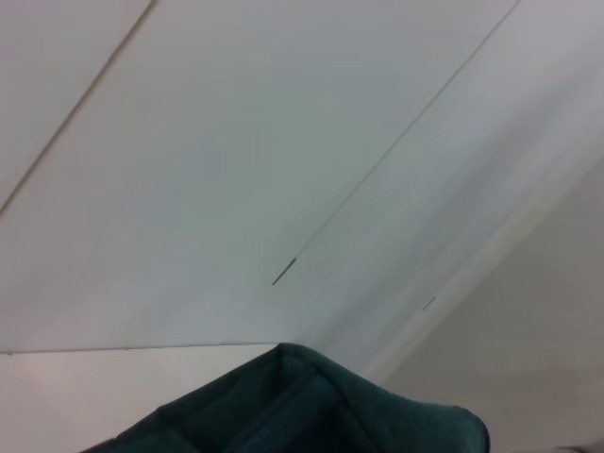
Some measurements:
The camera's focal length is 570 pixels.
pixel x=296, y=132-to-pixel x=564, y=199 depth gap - 107 centimetres
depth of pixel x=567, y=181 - 144 centimetres
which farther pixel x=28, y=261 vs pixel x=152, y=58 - pixel x=28, y=261
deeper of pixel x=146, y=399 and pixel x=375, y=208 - pixel x=375, y=208
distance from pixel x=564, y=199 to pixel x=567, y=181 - 15 centimetres
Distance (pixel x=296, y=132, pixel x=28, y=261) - 24 centimetres
